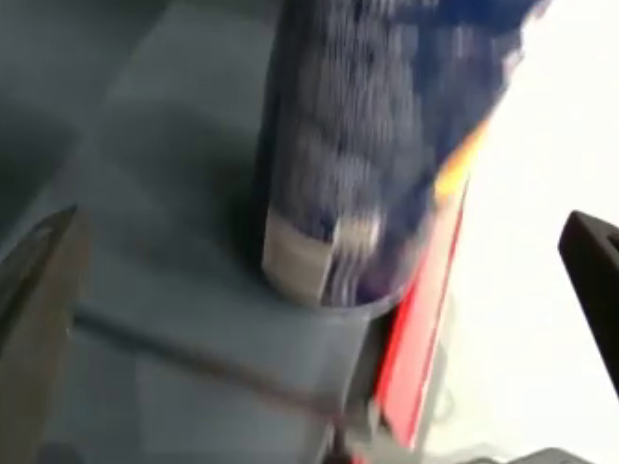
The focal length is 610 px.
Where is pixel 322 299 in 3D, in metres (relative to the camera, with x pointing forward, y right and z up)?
(0.214, 0.004, -0.024)

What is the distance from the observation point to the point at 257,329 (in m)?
0.218

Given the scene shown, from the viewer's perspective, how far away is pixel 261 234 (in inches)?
8.34

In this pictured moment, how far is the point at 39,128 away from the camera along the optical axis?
25.7 centimetres

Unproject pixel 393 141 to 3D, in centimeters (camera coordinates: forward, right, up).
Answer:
(14.8, 2.0, 2.1)

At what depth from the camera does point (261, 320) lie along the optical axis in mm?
220

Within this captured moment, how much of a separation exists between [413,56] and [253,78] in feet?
0.542

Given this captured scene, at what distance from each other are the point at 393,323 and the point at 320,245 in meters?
0.058

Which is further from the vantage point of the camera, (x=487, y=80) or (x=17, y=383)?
(x=487, y=80)

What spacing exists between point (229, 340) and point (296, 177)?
0.075 m

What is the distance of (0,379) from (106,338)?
0.131 metres

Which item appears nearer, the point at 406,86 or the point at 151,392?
the point at 406,86

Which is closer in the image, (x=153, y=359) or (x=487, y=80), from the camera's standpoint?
(x=487, y=80)

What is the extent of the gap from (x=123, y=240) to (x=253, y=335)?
0.207 ft

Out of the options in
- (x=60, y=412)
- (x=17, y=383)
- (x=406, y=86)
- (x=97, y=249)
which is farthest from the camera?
(x=97, y=249)

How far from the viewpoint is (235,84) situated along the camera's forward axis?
28.3 centimetres

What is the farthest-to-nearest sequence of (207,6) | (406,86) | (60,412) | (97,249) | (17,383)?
(207,6) > (97,249) > (60,412) > (406,86) > (17,383)

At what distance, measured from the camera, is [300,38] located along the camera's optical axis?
14.1cm

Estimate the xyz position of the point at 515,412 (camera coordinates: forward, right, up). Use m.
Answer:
(1.168, 0.391, -0.346)

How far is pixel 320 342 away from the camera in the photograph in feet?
0.712

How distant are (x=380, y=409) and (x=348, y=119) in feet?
0.364

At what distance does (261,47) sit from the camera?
29.8 cm

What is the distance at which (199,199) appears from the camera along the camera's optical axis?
246 mm
